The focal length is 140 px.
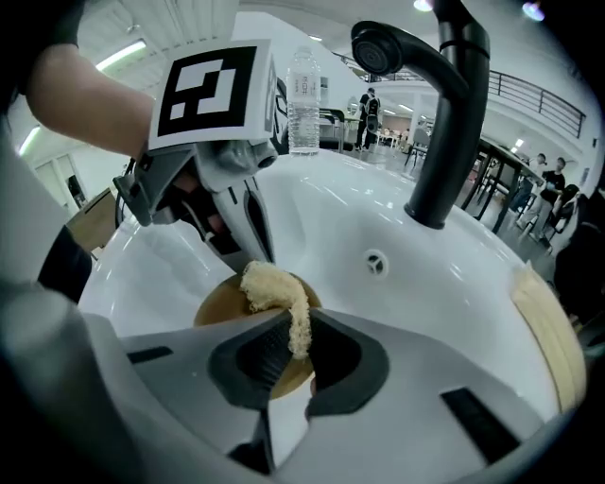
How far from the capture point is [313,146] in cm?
25.6

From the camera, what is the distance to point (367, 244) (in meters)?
0.125

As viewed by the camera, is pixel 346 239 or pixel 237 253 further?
pixel 346 239

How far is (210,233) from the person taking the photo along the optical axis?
3.48 inches

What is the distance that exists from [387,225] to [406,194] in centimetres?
5.9

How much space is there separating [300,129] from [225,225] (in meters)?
0.247

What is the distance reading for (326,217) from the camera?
17.2 cm

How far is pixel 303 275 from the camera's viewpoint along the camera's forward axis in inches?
7.45

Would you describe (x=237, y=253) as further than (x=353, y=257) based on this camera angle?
No

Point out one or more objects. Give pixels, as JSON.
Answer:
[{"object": "white sink", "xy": [425, 312]}, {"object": "brown bowl", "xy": [218, 304]}]

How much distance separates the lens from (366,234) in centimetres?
12.9

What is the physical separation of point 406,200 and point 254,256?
158mm

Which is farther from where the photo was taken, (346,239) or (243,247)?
(346,239)

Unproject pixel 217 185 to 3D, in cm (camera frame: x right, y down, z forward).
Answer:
(-5.1, -3.1, 7.5)

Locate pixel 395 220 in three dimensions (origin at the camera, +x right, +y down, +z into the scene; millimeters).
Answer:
(86, -15, 118)

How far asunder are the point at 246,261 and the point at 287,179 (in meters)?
0.164

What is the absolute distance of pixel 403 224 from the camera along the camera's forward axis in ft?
0.369

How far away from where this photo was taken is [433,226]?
98 millimetres
